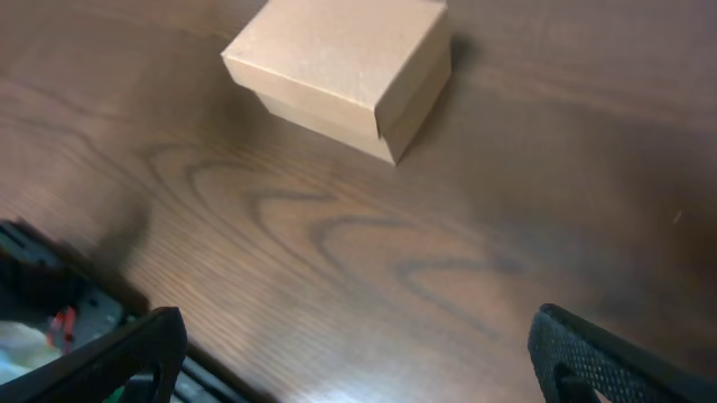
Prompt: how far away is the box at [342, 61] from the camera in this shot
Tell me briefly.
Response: 335mm.

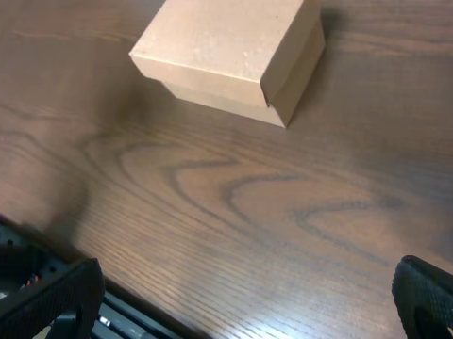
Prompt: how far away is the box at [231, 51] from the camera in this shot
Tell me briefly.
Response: 326mm.

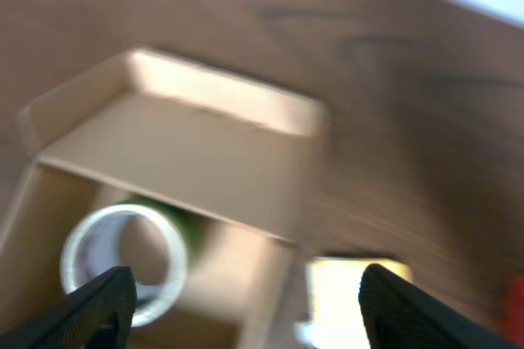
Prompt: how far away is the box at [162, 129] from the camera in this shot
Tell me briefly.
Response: 300mm.

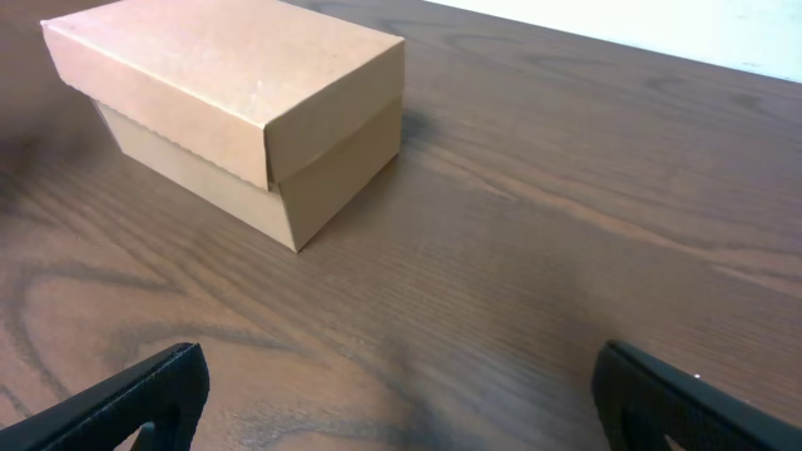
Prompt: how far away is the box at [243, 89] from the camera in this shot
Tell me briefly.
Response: 216mm.

